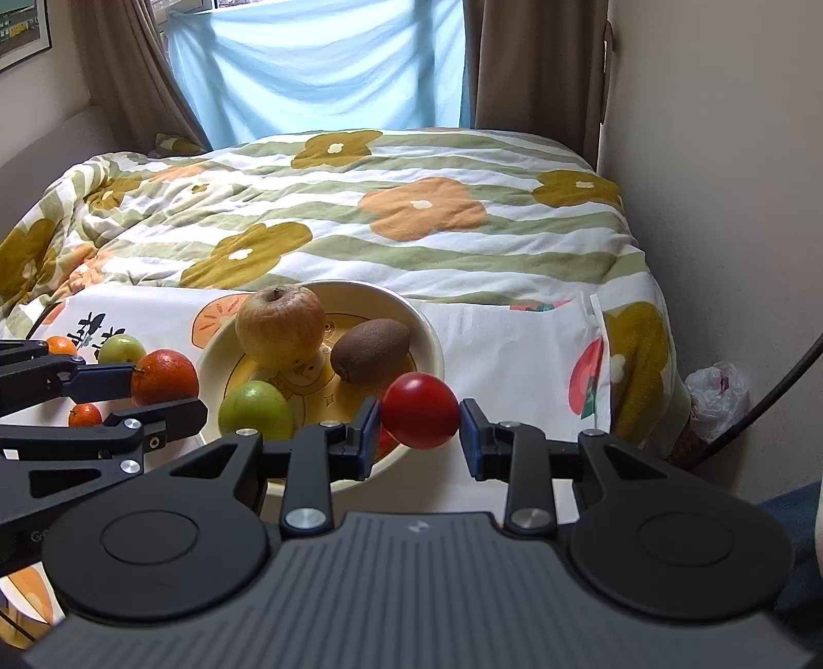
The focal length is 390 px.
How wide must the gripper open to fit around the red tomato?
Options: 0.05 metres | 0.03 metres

0.03 metres

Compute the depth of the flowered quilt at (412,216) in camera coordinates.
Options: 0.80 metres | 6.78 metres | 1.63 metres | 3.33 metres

0.80 metres

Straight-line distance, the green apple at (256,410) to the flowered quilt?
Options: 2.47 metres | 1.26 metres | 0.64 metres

0.64 metres

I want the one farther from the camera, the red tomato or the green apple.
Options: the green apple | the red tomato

the green apple

